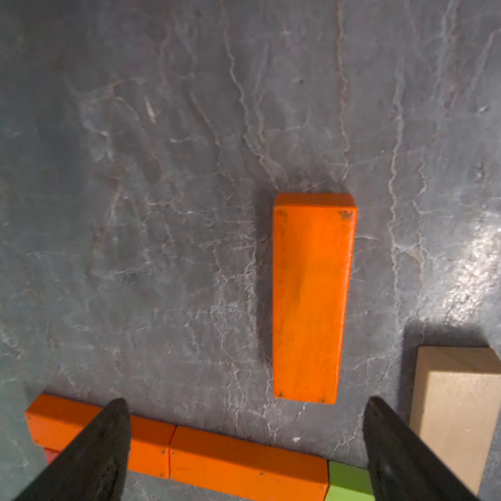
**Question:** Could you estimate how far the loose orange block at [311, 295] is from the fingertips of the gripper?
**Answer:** 5 cm

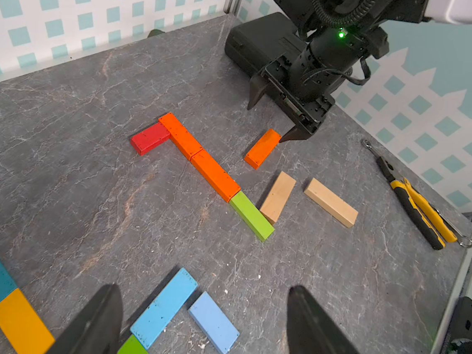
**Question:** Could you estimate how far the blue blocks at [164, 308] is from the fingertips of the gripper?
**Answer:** 27 cm

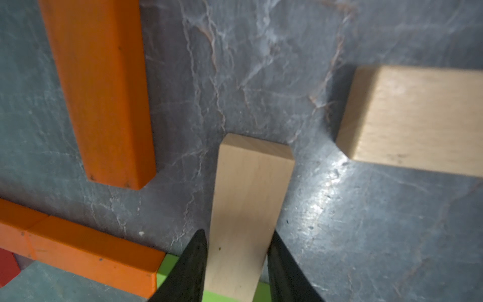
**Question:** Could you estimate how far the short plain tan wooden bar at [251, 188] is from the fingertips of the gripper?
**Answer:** 4 cm

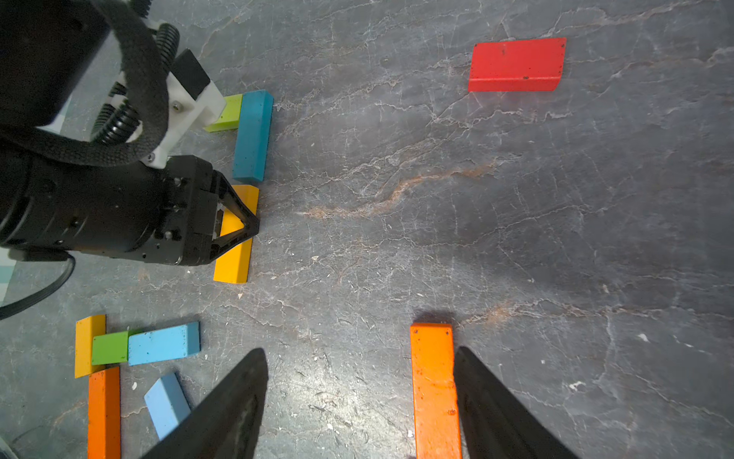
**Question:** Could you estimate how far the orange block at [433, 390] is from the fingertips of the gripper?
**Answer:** 11 cm

